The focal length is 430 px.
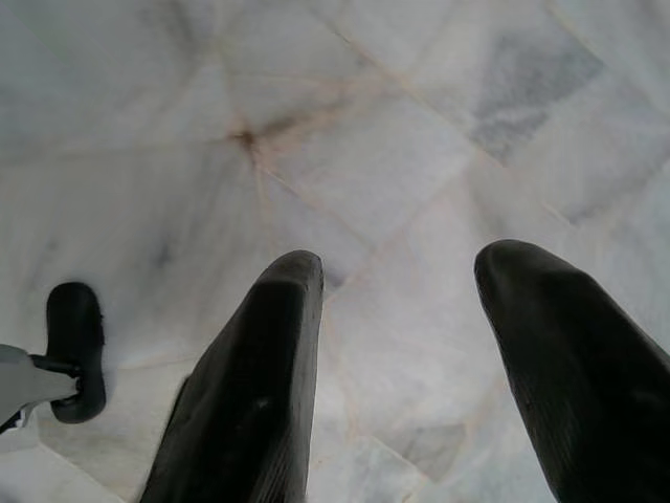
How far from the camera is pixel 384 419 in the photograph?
63.9 cm

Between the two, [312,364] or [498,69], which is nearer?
[312,364]

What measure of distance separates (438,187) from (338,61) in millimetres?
246

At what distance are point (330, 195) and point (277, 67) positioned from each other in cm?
20.9

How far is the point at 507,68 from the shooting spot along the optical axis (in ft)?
2.199

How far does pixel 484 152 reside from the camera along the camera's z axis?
0.662 metres

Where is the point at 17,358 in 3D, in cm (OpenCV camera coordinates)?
(-32.8, 11.2, 43.3)

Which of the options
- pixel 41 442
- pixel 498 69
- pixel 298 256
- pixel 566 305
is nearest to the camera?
pixel 566 305

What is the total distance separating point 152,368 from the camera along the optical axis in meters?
0.602

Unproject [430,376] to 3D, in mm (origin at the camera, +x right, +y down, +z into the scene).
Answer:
(144, 195, 648)

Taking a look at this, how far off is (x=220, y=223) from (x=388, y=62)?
1.171 feet

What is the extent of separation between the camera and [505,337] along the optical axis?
0.284ft

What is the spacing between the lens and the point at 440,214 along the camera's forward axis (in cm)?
65.4

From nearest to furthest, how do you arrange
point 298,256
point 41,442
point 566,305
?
point 566,305 < point 298,256 < point 41,442

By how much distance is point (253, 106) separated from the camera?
0.631 m

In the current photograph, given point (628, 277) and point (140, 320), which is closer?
point (140, 320)

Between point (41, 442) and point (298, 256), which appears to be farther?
point (41, 442)

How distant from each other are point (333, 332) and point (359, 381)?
0.084 metres

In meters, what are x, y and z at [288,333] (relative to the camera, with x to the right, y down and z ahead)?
(-0.007, 0.013, 0.065)

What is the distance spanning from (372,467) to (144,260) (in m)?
0.455

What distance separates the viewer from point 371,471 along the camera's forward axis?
0.637 m

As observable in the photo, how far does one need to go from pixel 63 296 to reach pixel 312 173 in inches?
15.34

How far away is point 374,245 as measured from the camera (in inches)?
25.30
